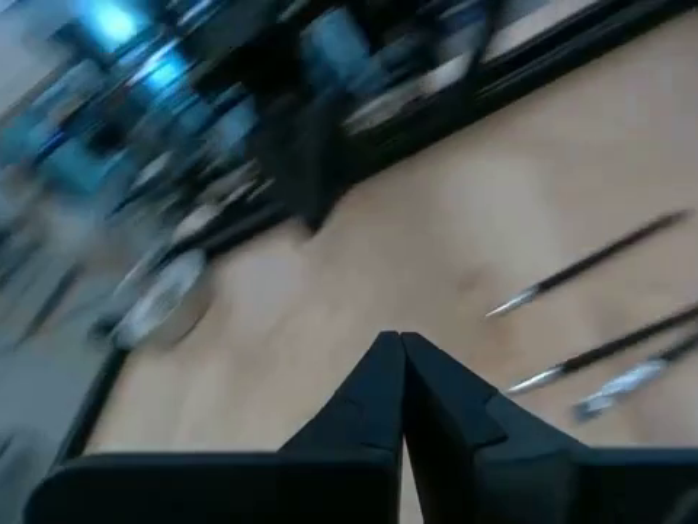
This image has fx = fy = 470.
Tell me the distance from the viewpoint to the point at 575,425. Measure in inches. Around 10.5 inches.
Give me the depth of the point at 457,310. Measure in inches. 14.9 inches.
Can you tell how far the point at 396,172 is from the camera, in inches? 23.4 inches.
